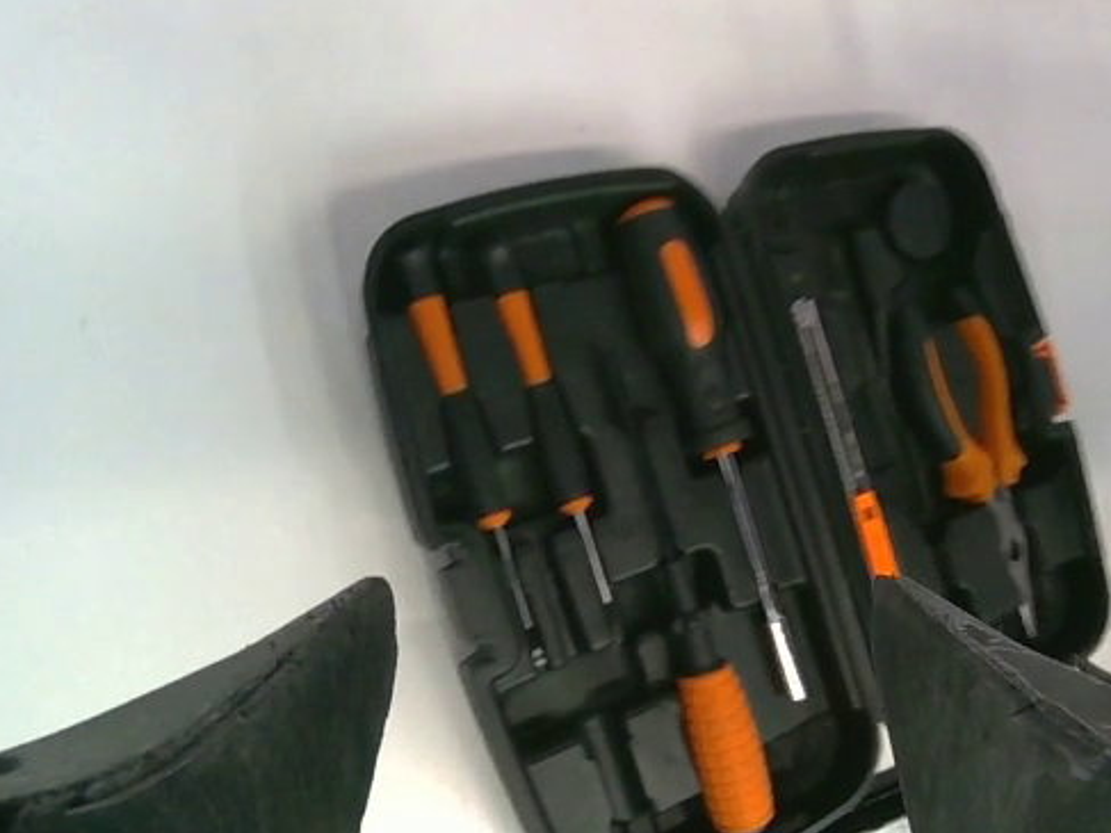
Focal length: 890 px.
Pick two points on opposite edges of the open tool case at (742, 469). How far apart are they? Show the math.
True span ≈ 25.3 cm
Edge pixels: (649, 170), (850, 810)
Span in the image = sqrt((850 - 649)^2 + (810 - 170)^2) = 671 px
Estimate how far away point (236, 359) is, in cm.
28.9
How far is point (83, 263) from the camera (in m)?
0.272
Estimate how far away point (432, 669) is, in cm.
30.9
